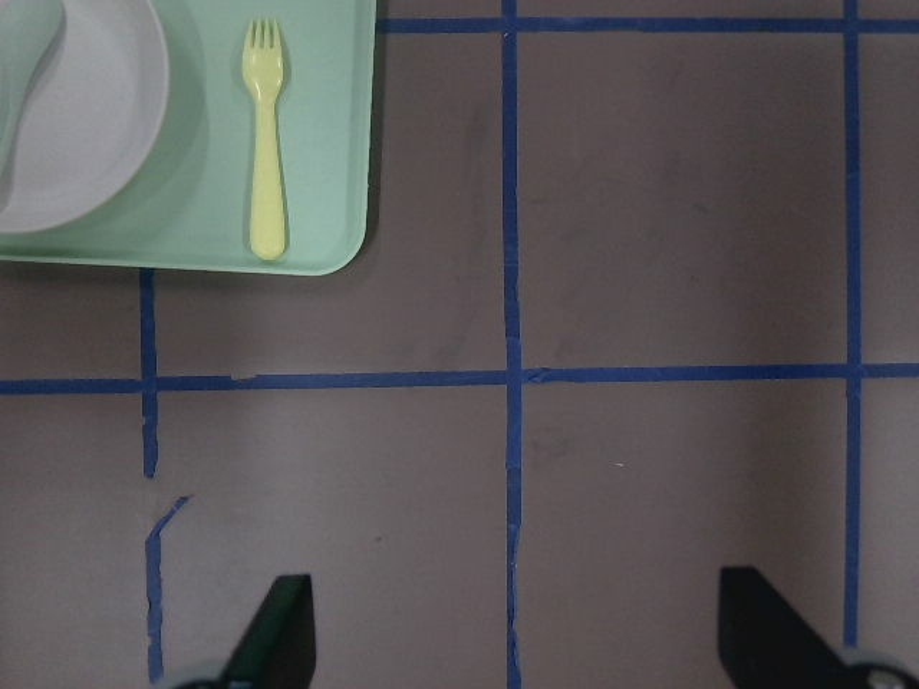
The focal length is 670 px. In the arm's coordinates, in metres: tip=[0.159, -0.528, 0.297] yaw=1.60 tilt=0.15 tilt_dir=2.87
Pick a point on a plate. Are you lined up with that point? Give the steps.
Plate: pixel (94, 111)
Going straight down, the gripper lands at: (466, 448)
Offset right in the image ≈ -0.239 m
Offset up in the image ≈ 0.228 m
Image right, in the arm's axes = (cos(yaw), sin(yaw)) = (cos(1.60), sin(1.60)) = (-0.029, 1.000)
Image up, in the arm's axes = (-sin(yaw), cos(yaw)) = (-1.000, -0.029)
Move = offset right × image right + offset up × image up = -0.239 × (-0.029, 1.000) + 0.228 × (-1.000, -0.029) = (-0.221, -0.246) m
Goal = tip + move = (0.159, -0.528) + (-0.221, -0.246) = (-0.062, -0.774) m
Length of the move = √((-0.221)² + (-0.246)²) = 0.331 m
Lined up (within 0.02 m)? 0.331 ≥ 0.02, so no
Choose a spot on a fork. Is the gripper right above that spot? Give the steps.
Fork: pixel (263, 61)
Going straight down, the gripper lands at: (466, 448)
Offset right in the image ≈ -0.128 m
Offset up in the image ≈ 0.257 m
Image right, in the arm's axes = (cos(yaw), sin(yaw)) = (cos(1.60), sin(1.60)) = (-0.029, 1.000)
Image up, in the arm's axes = (-sin(yaw), cos(yaw)) = (-1.000, -0.029)
Move = offset right × image right + offset up × image up = -0.128 × (-0.029, 1.000) + 0.257 × (-1.000, -0.029) = (-0.253, -0.135) m
Goal = tip + move = (0.159, -0.528) + (-0.253, -0.135) = (-0.094, -0.663) m
Length of the move = √((-0.253)² + (-0.135)²) = 0.287 m
Lined up (within 0.02 m)? 0.287 ≥ 0.02, so no
